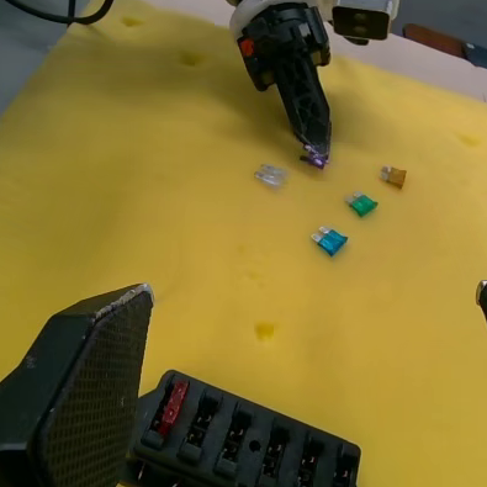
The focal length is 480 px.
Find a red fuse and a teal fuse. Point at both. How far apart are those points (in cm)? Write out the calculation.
Red fuse: at (179, 390), depth ≈ 18.9 cm
Teal fuse: at (329, 241), depth ≈ 29.8 cm
Offset in the image plane ≈ 9.6 cm
Depth offset = 29.8 - 18.9 = 10.9 cm
Distance = √(offset in the image plane² + depth offset²) = √(9.6² + 10.9²) = 14.5 cm
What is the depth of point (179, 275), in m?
0.257
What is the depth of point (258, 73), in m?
0.351
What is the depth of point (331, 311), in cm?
26.8
